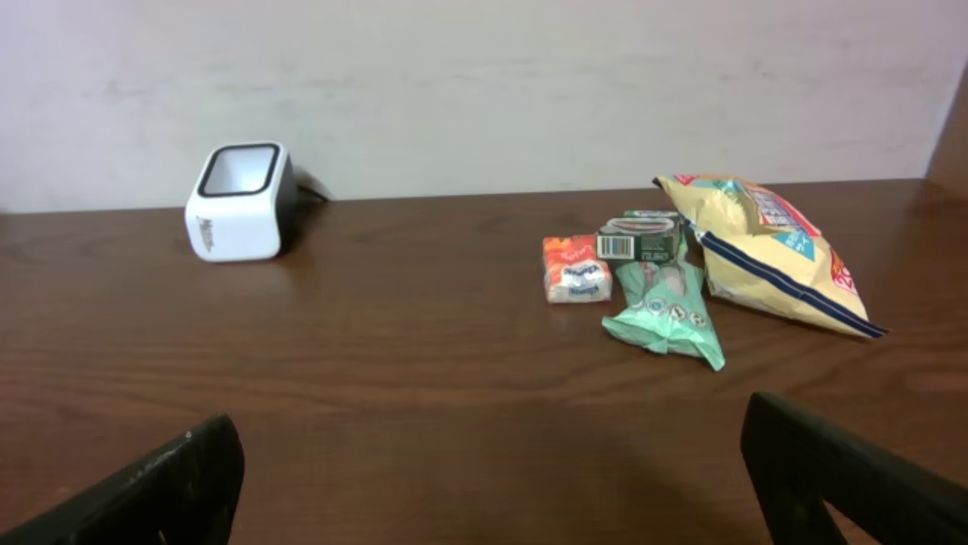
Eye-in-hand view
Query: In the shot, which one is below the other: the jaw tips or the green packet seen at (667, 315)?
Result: The jaw tips.
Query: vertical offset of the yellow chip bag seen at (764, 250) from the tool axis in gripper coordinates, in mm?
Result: Down: 62 mm.
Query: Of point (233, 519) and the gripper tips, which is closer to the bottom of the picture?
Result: Point (233, 519).
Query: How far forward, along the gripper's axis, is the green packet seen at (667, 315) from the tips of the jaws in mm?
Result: Approximately 226 mm.
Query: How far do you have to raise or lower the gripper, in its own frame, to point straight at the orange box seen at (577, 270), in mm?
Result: Down: 98 mm.
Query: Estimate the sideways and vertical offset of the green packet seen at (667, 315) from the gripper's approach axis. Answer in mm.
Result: Right: 129 mm, down: 99 mm.
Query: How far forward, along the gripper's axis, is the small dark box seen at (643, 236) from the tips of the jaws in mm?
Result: Approximately 301 mm.
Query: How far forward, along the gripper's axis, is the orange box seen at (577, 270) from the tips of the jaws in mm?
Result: Approximately 300 mm.
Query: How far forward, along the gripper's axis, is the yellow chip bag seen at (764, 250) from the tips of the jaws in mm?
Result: Approximately 255 mm.
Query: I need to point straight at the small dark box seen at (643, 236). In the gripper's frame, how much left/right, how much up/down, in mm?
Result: Right: 130 mm, down: 69 mm.
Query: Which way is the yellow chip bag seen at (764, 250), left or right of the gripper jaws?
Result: Right.
